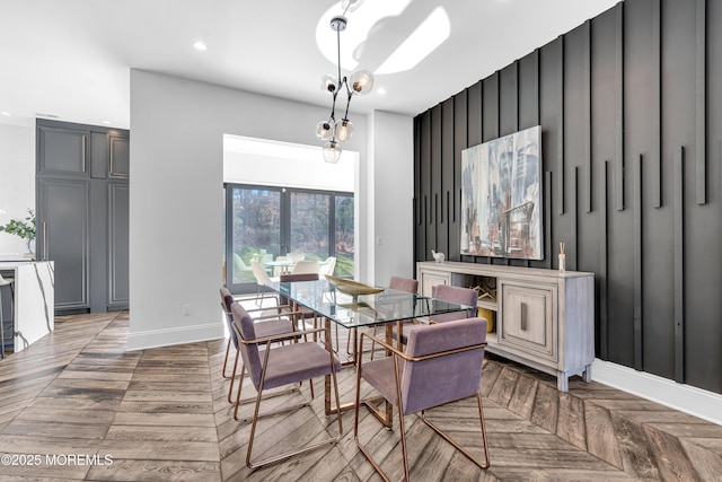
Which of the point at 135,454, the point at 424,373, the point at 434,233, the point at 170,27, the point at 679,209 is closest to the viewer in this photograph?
the point at 424,373

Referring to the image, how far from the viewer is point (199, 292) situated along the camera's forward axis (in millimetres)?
3863

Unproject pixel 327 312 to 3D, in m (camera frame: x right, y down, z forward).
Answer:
(-0.21, 0.45, 2.09)

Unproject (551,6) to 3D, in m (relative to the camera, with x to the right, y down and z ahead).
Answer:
(1.49, -1.83, 2.60)

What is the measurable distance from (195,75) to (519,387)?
4453 millimetres

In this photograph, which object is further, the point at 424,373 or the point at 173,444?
the point at 173,444

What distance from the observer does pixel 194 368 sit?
3053mm

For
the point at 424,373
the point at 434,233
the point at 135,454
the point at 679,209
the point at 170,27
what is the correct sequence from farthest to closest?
the point at 434,233 → the point at 170,27 → the point at 679,209 → the point at 135,454 → the point at 424,373

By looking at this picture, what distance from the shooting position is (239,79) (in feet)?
12.5

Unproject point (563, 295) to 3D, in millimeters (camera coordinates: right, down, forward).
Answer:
(1538, 411, 2529)

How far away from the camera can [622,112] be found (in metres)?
2.61

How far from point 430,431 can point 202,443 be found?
1.36 metres

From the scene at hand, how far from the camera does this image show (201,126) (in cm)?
388

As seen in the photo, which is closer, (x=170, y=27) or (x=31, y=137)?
(x=170, y=27)

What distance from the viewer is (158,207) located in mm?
3662

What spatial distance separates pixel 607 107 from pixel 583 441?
8.18ft

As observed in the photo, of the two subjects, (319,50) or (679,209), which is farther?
(319,50)

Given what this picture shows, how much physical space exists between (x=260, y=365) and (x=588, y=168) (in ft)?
9.75

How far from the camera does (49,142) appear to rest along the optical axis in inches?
196

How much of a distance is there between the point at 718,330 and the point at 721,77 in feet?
5.27

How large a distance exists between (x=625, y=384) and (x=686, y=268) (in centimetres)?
99

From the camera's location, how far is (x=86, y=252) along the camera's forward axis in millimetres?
5148

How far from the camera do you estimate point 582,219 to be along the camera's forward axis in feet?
9.48
